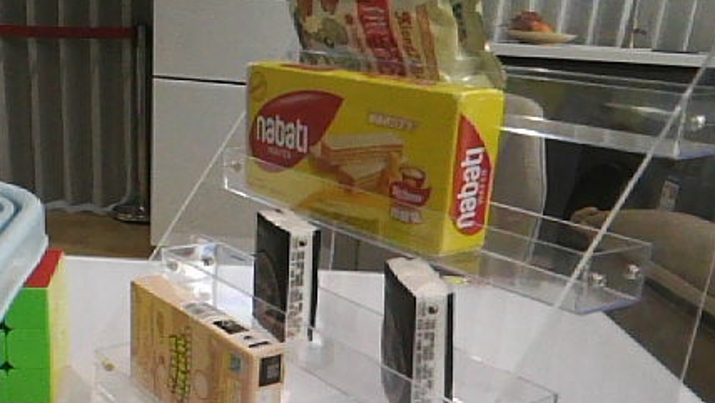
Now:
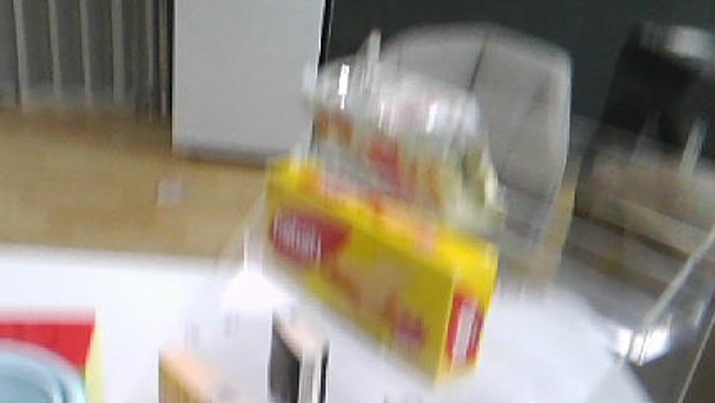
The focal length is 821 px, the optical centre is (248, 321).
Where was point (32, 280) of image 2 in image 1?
out of view
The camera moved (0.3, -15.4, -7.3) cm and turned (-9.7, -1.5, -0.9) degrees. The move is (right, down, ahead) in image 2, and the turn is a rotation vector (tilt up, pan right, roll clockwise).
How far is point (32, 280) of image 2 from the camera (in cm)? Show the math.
In image 1: out of view, so can't triangulate
Estimated depth ≈ 89.9 cm
